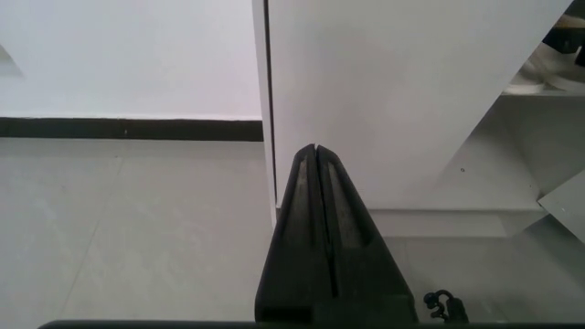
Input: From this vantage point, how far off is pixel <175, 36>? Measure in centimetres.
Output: Around 58.2 cm.
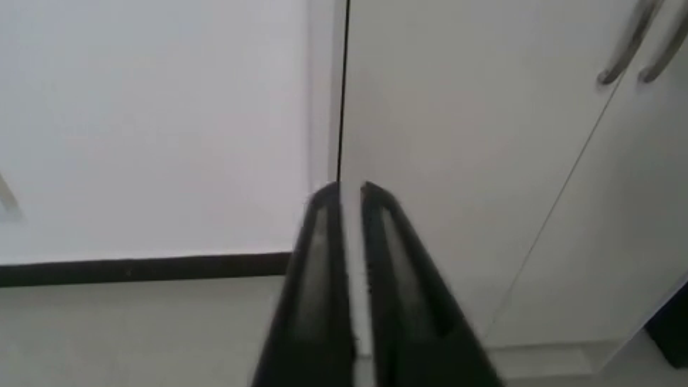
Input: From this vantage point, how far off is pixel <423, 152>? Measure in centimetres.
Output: Around 49.3 cm.
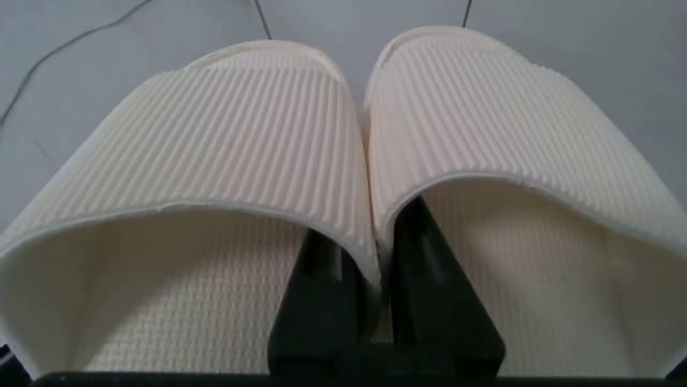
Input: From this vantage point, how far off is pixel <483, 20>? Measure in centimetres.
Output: Around 23.2 cm.
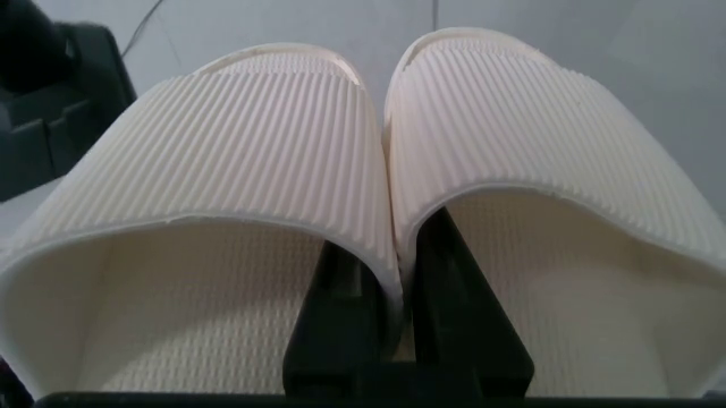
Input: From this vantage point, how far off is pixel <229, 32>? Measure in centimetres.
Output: Around 94.4 cm.
